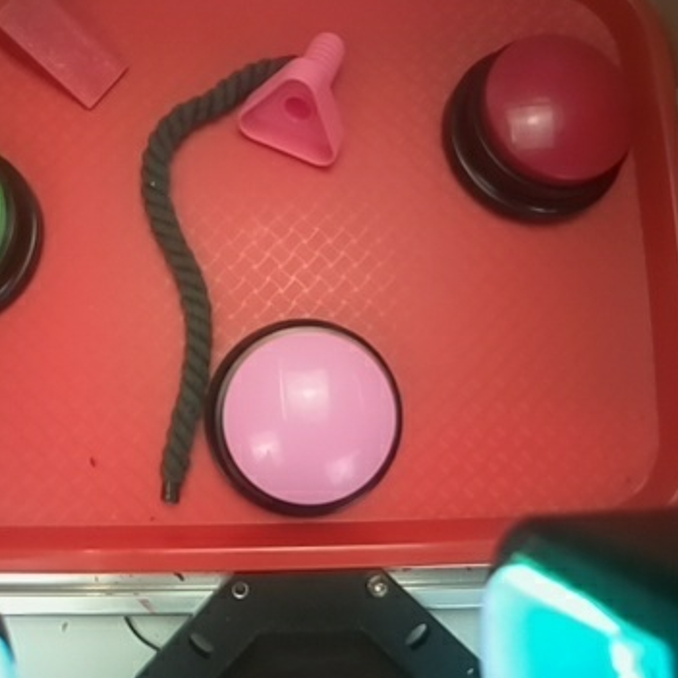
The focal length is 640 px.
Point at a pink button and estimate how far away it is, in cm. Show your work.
Location: (310, 412)
Edges: (305, 323), (305, 514)
Apparent size = 514 - 323 = 191 px
Physical size ≈ 7.8 cm
Distance = focal length · physical size / apparent size = 640 · 7.8 / 191 = 26.1 cm
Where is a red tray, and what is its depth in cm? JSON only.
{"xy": [481, 441], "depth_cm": 28.8}
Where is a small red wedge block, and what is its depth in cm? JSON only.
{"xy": [58, 45], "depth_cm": 30.4}
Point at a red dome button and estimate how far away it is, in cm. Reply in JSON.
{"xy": [553, 109], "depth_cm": 26.5}
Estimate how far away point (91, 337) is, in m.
0.294
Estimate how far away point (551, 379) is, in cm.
29.0
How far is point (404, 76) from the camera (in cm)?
30.5
